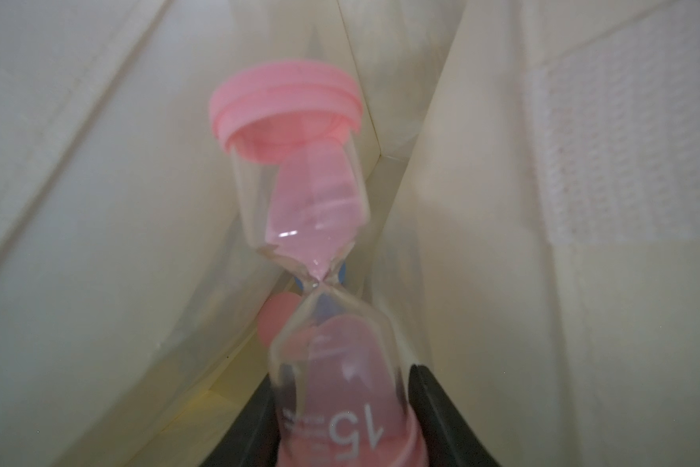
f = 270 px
### Could you estimate how far the hourglass is from the fingertips of the gripper, in centimetres?
roughly 2.4 centimetres

